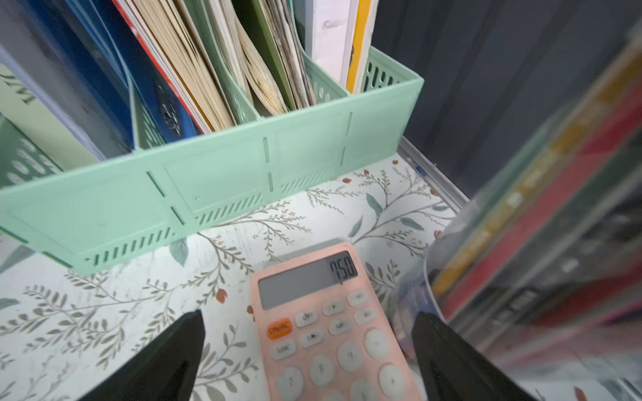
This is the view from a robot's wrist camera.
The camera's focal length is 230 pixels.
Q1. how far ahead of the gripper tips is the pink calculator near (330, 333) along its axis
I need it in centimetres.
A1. 4.0 cm

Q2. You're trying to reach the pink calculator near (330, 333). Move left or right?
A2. right

